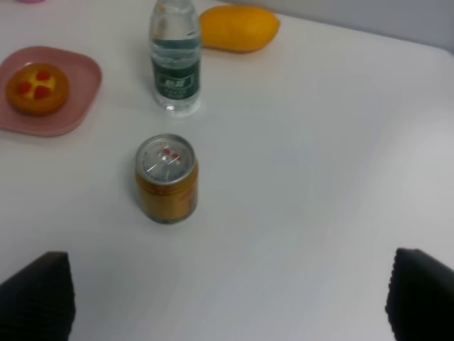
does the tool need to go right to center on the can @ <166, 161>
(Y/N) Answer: N.
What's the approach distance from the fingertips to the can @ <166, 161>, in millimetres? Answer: Around 299 millimetres to go.
